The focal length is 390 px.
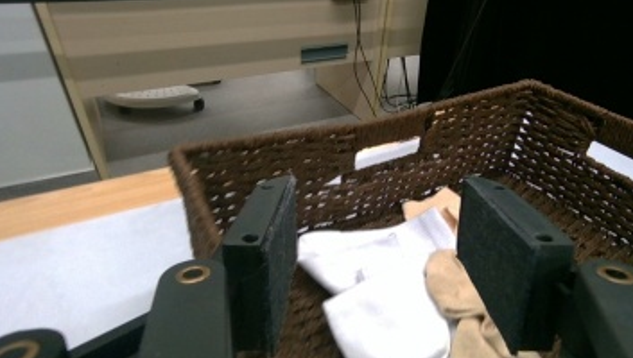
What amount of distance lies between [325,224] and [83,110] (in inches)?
48.18

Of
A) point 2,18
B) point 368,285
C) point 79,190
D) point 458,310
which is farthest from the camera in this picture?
point 2,18

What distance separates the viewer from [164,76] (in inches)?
53.56

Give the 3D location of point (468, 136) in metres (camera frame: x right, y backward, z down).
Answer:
(0.162, -0.404, -0.045)

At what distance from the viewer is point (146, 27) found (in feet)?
4.115

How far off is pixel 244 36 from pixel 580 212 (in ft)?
4.147

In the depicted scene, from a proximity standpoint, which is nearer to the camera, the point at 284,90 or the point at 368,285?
the point at 368,285

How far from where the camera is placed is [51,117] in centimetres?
125.5

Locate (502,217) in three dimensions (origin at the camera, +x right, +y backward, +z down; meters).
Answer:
(0.039, -0.079, 0.008)

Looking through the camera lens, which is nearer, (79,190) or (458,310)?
(458,310)

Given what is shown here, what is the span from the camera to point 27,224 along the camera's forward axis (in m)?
0.391

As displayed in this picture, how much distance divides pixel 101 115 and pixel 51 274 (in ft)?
5.809

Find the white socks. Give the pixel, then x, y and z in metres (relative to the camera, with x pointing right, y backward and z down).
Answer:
[379,305], at (0.045, -0.271, 0.089)

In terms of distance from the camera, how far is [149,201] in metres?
0.423

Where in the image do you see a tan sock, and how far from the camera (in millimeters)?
[477,337], 245 millimeters

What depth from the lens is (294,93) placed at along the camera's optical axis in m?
2.140

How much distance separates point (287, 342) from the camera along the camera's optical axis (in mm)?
276

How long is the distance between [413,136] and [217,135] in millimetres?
1488

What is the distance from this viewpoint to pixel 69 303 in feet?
1.012
